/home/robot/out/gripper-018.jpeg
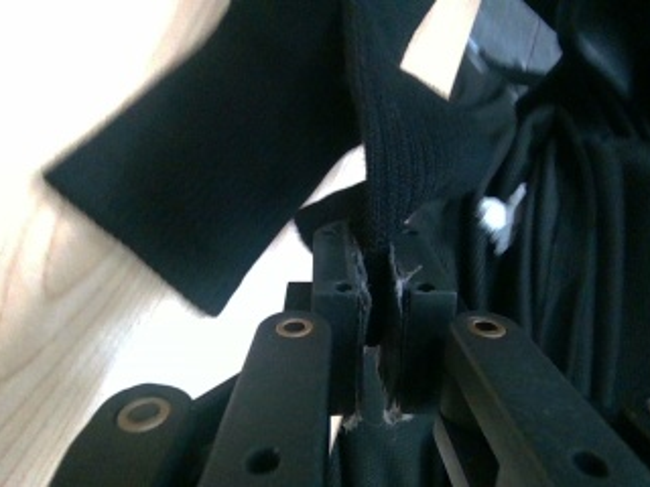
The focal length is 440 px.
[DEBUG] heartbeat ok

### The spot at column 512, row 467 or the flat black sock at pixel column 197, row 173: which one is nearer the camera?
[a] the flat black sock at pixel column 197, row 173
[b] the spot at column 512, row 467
[b] the spot at column 512, row 467

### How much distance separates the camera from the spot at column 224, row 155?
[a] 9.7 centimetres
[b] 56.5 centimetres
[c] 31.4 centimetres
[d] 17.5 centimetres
[d] 17.5 centimetres

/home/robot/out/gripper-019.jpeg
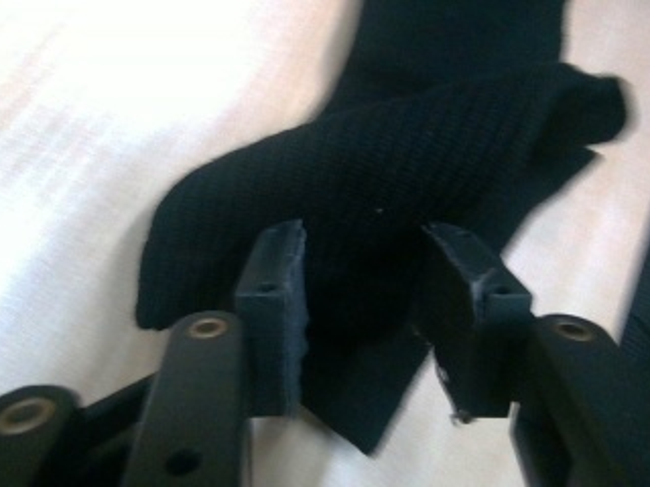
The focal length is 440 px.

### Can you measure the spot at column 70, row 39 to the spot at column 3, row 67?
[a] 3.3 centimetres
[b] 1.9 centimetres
[b] 1.9 centimetres

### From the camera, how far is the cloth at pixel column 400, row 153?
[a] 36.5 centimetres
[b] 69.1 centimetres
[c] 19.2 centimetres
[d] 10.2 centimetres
[d] 10.2 centimetres

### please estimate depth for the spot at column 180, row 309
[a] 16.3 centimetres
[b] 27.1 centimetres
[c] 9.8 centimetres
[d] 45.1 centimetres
[c] 9.8 centimetres

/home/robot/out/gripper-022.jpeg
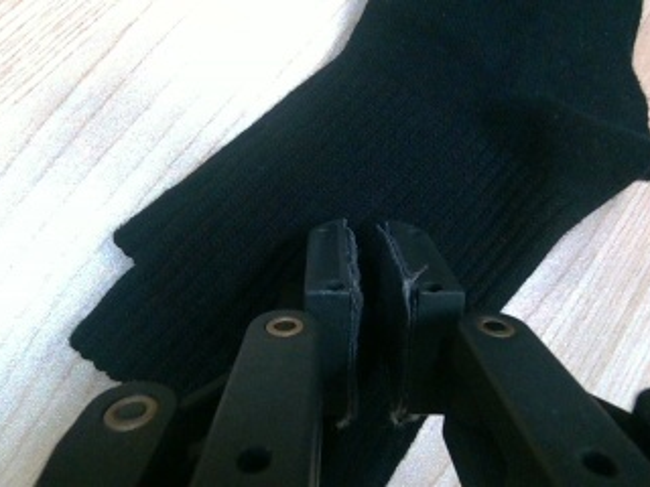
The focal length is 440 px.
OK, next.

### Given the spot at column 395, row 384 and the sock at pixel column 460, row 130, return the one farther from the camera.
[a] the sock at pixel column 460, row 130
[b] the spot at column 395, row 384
[a] the sock at pixel column 460, row 130

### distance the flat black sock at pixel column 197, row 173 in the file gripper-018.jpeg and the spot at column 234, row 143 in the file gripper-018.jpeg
2.1 centimetres

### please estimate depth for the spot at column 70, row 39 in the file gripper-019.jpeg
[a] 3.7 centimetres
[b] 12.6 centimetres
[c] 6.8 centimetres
[b] 12.6 centimetres

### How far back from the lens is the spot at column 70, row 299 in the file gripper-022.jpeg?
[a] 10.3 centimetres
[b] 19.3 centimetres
[a] 10.3 centimetres

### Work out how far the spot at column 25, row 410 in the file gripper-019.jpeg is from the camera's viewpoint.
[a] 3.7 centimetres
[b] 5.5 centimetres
[b] 5.5 centimetres

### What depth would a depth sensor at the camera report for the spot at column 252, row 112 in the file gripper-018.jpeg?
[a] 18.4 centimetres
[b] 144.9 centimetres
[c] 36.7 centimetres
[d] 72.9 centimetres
[a] 18.4 centimetres

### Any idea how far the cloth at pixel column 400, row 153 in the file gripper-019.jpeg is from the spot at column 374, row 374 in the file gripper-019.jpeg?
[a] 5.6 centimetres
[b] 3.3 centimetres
[a] 5.6 centimetres

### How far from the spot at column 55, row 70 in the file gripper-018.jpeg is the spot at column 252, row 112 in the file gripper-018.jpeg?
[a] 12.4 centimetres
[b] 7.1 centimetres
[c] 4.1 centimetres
[b] 7.1 centimetres

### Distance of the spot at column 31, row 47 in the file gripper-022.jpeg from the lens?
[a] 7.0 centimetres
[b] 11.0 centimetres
[b] 11.0 centimetres

